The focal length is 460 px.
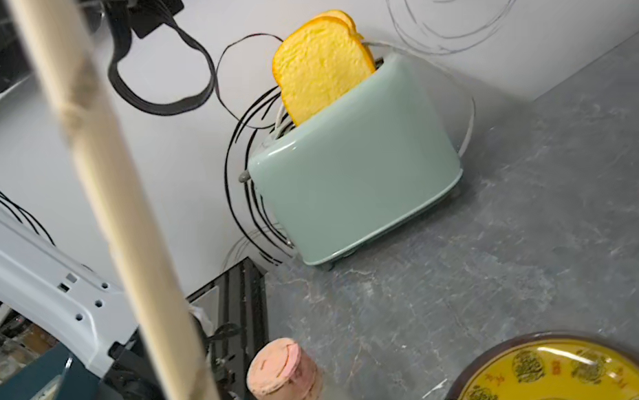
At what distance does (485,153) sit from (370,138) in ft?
0.608

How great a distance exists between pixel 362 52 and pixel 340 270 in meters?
0.240

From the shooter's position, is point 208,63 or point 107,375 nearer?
point 107,375

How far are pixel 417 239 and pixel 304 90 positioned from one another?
0.679 ft

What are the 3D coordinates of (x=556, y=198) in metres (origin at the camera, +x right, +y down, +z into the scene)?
(0.241, 0.001, 0.473)

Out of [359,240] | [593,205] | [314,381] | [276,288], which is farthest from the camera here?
[276,288]

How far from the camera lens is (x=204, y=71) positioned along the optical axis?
641 millimetres

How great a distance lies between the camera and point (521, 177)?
532mm

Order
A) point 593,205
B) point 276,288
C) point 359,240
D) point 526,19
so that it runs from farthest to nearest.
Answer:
point 526,19
point 276,288
point 359,240
point 593,205

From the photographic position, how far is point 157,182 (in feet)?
2.263

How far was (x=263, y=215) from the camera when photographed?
721 millimetres

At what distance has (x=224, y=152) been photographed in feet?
2.256

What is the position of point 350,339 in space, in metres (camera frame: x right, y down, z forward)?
(0.033, 0.138, 0.475)

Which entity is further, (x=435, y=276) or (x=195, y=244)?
(x=195, y=244)

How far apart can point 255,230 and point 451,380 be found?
1.406 ft

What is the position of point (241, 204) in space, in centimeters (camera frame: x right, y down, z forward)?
(-12.0, 0.9, 71.4)

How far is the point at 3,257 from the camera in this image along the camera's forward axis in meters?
0.362

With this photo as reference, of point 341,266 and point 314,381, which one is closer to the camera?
point 314,381

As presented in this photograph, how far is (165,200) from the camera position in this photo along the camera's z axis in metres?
0.701

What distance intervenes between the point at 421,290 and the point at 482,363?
131mm

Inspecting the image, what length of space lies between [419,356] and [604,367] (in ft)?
0.491

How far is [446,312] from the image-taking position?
0.433 m

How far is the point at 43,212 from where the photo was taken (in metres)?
0.678
